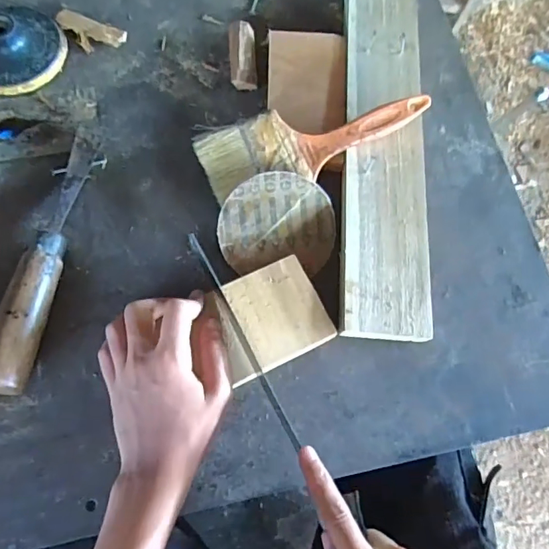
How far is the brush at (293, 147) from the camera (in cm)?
40.1
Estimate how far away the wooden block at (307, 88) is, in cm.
43.2
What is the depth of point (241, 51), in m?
0.442
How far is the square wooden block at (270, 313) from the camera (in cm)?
36.2
